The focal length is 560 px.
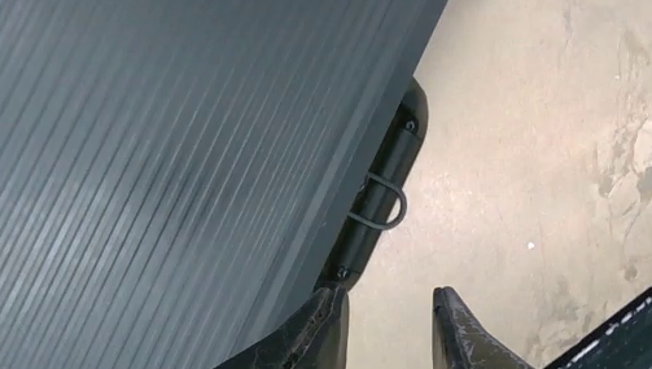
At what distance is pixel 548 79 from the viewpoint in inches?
14.81

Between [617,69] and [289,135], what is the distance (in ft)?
0.962

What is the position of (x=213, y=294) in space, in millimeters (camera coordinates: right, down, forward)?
(-43, 43, 226)

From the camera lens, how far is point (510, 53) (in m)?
0.364

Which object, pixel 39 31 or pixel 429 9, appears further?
pixel 429 9

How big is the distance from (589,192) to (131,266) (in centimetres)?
32.6

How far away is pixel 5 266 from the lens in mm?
206

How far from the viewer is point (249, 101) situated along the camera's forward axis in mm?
222

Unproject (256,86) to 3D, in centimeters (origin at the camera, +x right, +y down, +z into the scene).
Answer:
(-2.6, -3.8, 22.2)

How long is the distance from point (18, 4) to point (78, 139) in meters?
0.045

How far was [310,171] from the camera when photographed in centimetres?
23.2

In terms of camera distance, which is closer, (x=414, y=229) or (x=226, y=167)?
(x=226, y=167)

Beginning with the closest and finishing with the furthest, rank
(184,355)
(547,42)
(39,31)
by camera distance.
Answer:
(39,31) → (184,355) → (547,42)

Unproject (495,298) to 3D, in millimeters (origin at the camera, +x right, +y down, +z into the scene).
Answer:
(121, 82, 383)

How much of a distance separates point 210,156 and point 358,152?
0.060 metres

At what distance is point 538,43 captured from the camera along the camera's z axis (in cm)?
37.0

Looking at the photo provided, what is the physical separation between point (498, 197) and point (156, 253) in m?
0.239

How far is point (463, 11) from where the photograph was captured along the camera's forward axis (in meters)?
0.351

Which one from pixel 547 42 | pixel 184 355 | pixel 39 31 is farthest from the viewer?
pixel 547 42

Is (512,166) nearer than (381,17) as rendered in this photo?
No

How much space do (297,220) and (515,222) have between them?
0.683 feet

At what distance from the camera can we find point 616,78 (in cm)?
39.4

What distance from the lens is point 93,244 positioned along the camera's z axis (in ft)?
0.697
